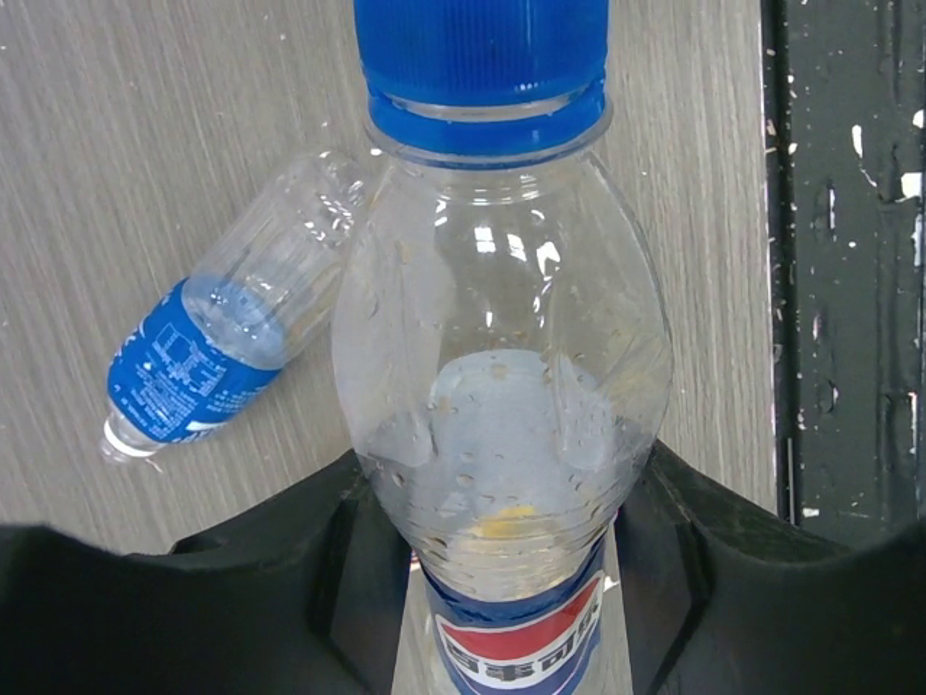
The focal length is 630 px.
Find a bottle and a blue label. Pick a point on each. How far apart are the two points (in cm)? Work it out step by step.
Bottle: pixel (239, 317), depth ≈ 29.3 cm
Blue label: pixel (183, 387), depth ≈ 30.1 cm
Gap in the image plane ≈ 4.5 cm
Depth gap = 30.1 - 29.3 = 0.8 cm
Straight-line distance = √(gap in the image plane² + depth gap²) = √(4.5² + 0.8²) = 4.6 cm
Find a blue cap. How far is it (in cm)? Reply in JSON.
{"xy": [473, 54], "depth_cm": 6.7}
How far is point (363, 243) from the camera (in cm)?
8.9
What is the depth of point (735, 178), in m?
0.30
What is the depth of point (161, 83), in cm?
31.9
